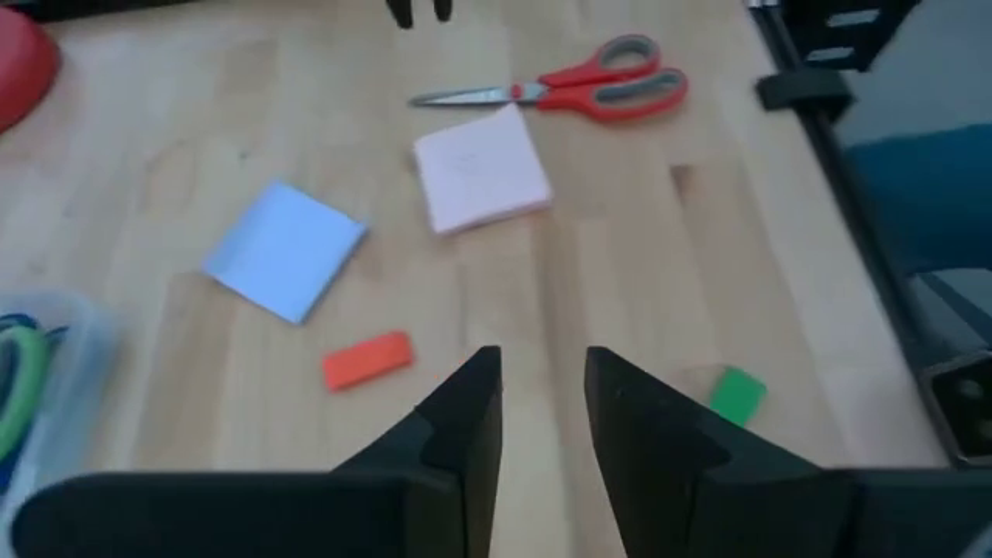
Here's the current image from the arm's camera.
If a pointer landed on the red eraser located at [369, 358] when it was meant for the red scissors, which direction would correct it, right or left?
right
Suppose the camera were aimed squarely at the red scissors. Which way, right or left, should it pan to center the red eraser?
left
